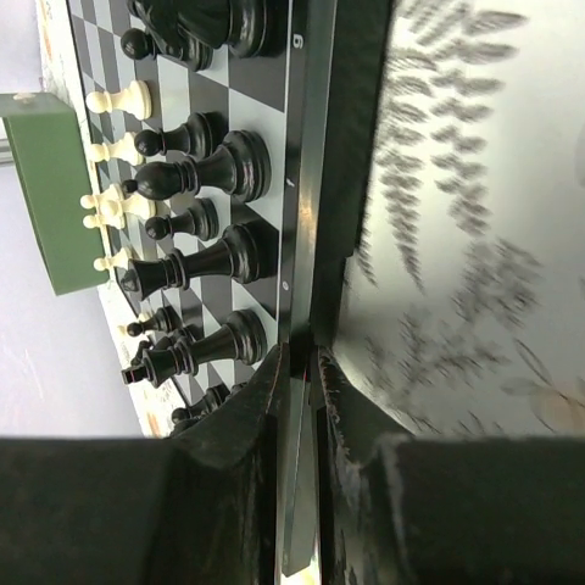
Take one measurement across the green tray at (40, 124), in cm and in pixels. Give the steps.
Real size ~ 21.4 cm
Edges: (27, 94), (92, 286)
Apparent size = sqrt((92 - 27)**2 + (286 - 94)**2) = 203 px
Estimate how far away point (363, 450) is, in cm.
7.1
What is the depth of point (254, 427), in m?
0.084
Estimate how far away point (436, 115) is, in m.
0.098
